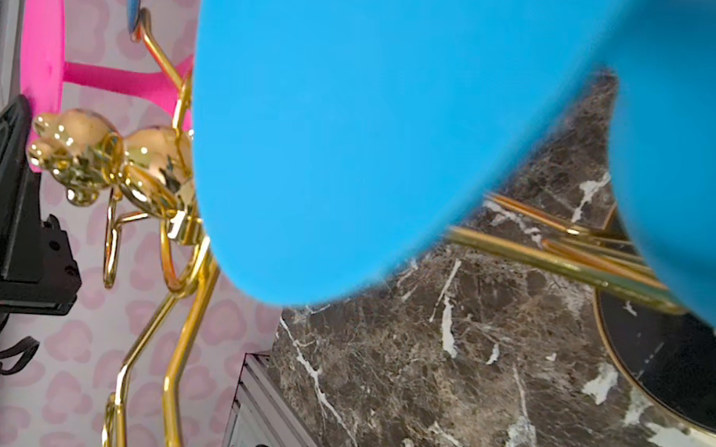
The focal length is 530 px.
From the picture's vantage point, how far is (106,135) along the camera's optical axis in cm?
16.1

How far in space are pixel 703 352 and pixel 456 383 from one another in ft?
0.584

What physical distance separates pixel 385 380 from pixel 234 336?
0.323 meters

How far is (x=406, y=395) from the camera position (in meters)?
0.489

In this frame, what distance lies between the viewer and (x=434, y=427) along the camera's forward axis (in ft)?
1.495

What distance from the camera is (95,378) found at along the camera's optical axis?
26.04 inches

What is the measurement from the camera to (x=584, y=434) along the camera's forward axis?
1.186ft

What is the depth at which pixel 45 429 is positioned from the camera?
63.4 centimetres

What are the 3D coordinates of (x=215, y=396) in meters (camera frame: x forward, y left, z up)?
(0.765, 0.217, -0.250)

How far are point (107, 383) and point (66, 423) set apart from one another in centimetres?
8.0

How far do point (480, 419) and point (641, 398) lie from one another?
113 millimetres

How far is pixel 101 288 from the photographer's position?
646 millimetres

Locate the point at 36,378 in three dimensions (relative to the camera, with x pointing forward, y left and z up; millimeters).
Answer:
(617, 433, -192)

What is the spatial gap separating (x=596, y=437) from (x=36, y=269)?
342 millimetres

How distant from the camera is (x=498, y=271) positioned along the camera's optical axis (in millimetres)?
443

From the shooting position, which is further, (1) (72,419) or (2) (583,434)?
(1) (72,419)

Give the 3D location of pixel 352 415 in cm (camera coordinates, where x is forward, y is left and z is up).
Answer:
(54.3, 0.6, -18.8)

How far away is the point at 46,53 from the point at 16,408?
2.020ft

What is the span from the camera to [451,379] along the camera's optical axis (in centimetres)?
45.3
